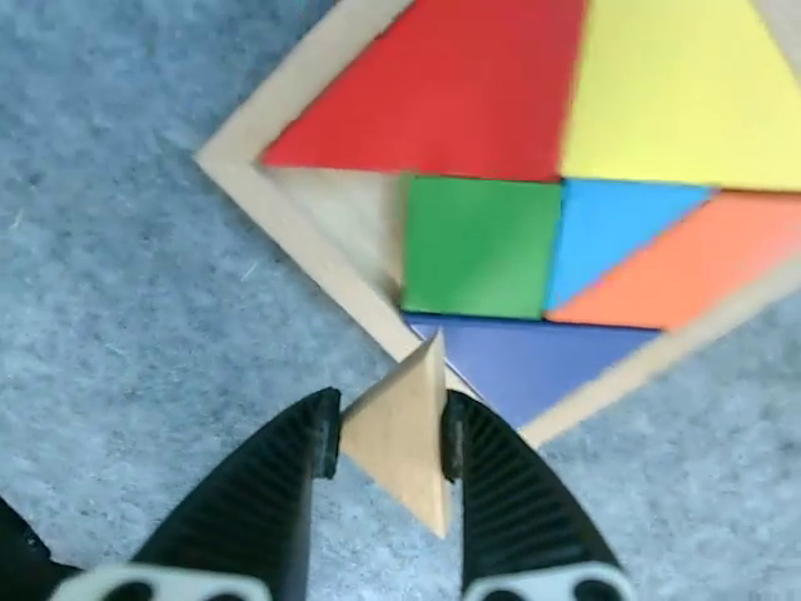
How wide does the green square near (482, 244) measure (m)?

around 0.036 m

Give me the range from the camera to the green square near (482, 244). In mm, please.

around 135 mm

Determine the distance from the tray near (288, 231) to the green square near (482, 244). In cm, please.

around 4.7 cm

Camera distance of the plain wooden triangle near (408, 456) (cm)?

around 11.9 cm

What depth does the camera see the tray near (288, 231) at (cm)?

around 13.7 cm

